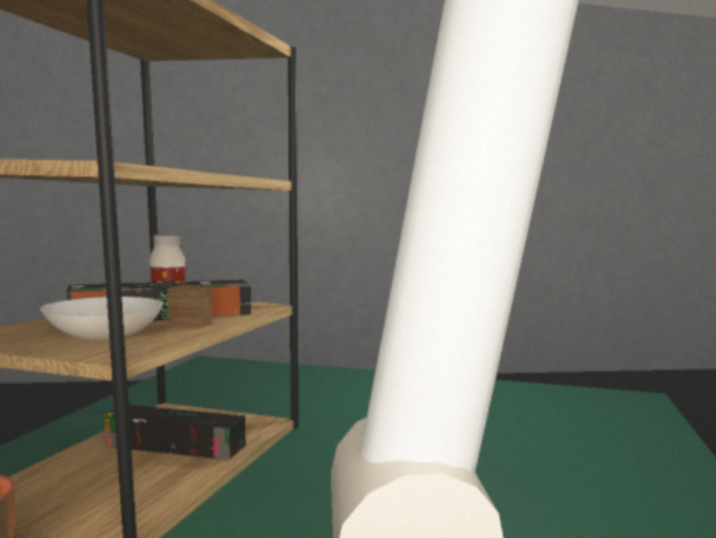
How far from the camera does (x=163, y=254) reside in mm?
768

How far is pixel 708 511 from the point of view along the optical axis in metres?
0.593

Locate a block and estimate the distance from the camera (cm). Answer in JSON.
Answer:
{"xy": [189, 306], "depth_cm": 67.2}

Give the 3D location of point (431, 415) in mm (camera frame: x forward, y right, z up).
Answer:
(265, 35, -70)

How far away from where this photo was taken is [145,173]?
542 mm

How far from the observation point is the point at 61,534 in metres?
0.562

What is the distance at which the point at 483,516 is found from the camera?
258 millimetres

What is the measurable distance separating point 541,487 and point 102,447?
21.85 inches

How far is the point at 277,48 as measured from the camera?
0.761 m

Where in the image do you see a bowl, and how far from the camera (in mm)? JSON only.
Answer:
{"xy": [98, 323], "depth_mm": 587}

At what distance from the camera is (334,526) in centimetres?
27.8

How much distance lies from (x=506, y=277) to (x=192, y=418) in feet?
1.914

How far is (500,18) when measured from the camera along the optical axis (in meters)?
0.248

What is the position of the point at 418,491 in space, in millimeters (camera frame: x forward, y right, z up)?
(254, 28, -102)
